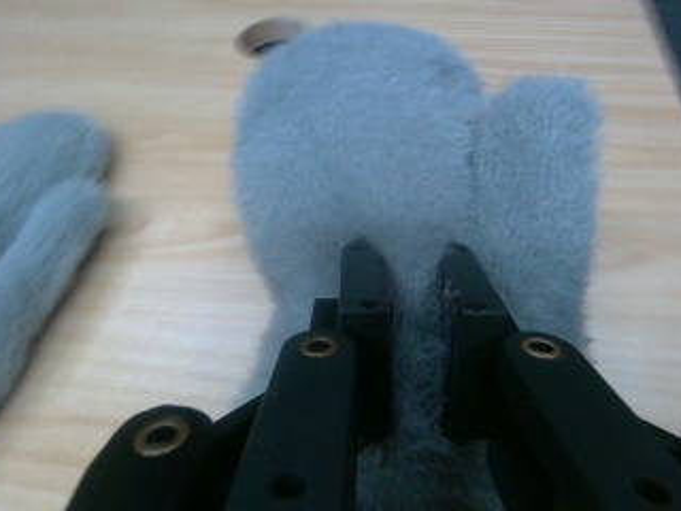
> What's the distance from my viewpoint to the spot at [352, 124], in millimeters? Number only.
121
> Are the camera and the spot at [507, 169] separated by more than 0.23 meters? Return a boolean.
False
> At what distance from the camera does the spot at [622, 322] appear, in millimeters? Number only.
182
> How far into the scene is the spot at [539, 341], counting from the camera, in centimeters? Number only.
7.0
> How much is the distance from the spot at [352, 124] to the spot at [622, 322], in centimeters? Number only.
14.1
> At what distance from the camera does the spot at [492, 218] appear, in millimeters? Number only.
120
